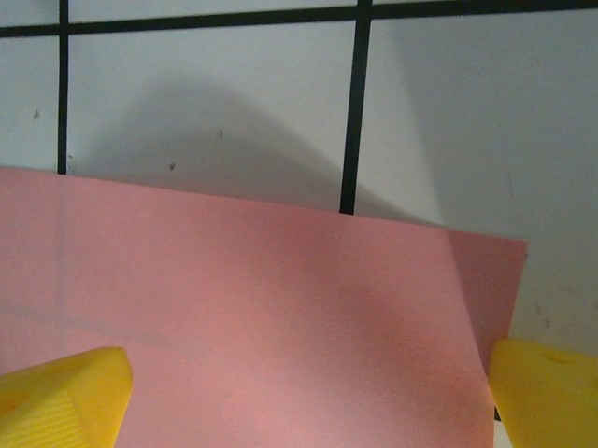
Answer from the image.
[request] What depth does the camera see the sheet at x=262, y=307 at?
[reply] The sheet at x=262, y=307 sits about 11.0 centimetres away.
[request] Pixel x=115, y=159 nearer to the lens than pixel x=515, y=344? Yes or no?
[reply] no
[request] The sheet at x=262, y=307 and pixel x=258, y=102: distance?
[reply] About 6.0 centimetres.
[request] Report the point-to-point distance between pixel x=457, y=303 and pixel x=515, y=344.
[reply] Straight line: 1.6 centimetres.
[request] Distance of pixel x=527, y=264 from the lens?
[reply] Roughly 8.9 centimetres.
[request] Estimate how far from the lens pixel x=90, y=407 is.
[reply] Looks like 7.8 centimetres.
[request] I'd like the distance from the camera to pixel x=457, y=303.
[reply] 9.4 centimetres, roughly.
